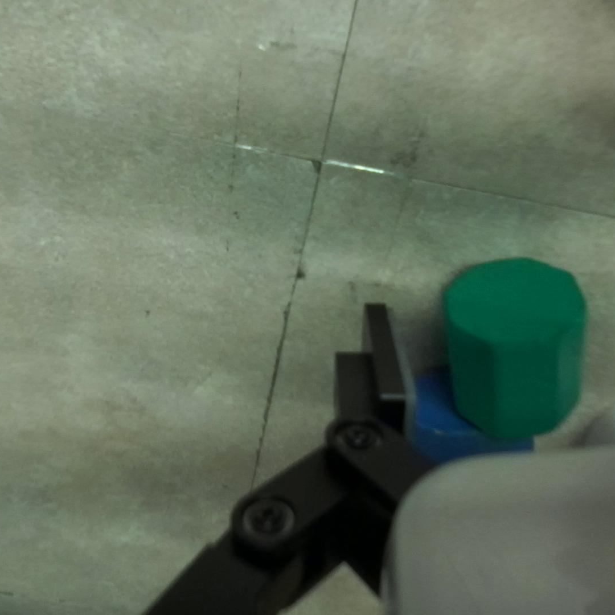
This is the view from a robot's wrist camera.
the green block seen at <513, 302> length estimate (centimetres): 5.3
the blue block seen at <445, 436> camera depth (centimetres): 19.6
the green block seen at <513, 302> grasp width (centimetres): 3.7
